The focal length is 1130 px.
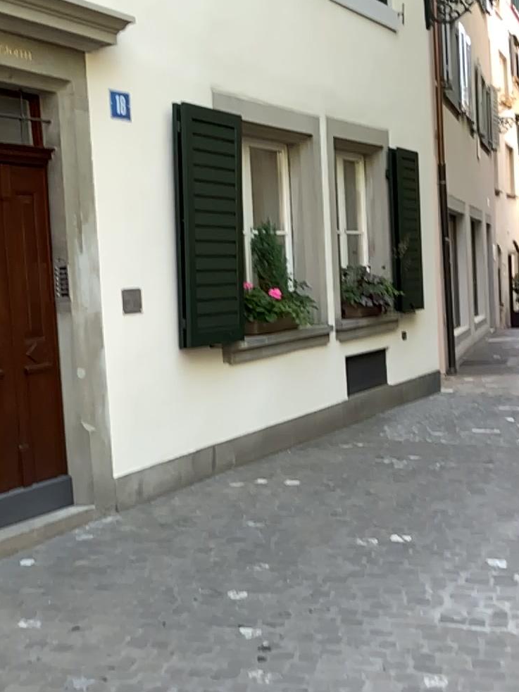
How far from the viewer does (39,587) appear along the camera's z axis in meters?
4.91

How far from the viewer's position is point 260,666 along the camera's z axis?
3993 millimetres

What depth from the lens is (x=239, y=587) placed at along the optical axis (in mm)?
4893

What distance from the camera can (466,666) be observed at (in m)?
3.96

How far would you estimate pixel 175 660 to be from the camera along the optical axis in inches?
159
